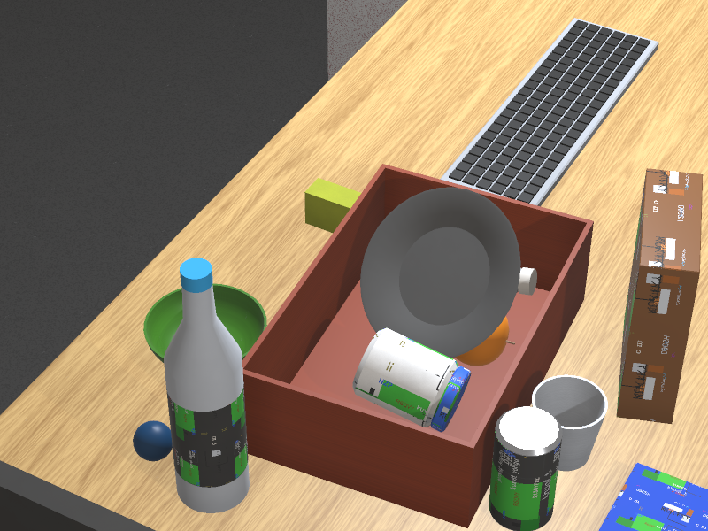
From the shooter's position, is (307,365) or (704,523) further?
(307,365)

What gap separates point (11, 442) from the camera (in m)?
1.778

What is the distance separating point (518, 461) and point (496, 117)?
704mm

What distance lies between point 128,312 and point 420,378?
390 mm

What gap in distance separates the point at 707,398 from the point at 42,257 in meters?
1.876

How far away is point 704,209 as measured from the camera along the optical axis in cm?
208.0

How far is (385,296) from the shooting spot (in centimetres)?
186.3

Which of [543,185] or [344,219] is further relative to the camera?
[543,185]

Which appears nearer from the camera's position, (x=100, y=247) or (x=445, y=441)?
(x=445, y=441)

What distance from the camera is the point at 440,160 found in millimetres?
2154

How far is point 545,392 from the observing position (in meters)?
1.748

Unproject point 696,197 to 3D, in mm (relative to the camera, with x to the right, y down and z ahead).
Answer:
(360, -71, 1745)

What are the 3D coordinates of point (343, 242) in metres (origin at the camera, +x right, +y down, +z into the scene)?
(-0.012, -0.027, 1.880)

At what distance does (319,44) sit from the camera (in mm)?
3984

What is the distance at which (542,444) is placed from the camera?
1612 millimetres

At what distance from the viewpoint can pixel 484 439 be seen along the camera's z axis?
64.84 inches

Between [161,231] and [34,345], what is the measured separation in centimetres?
40.5
